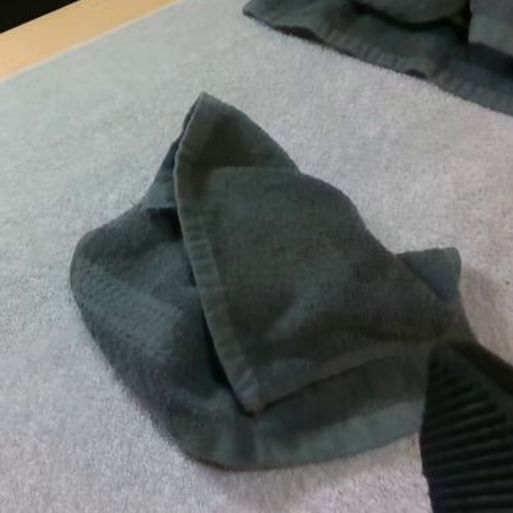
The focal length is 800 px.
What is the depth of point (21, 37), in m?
0.651
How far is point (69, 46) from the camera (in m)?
0.633
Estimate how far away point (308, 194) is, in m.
0.425
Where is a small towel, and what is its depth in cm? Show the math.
Location: (242, 299)
Endpoints: (179, 443), (339, 192)
Size in the image = √((339 − 179)² + (443 − 192)²) = 298 px
Actual size ≈ 15.4 cm
Depth = focal length × actual size ÷ size in the image = 800 × 15.4 ÷ 298 = 41.3 cm
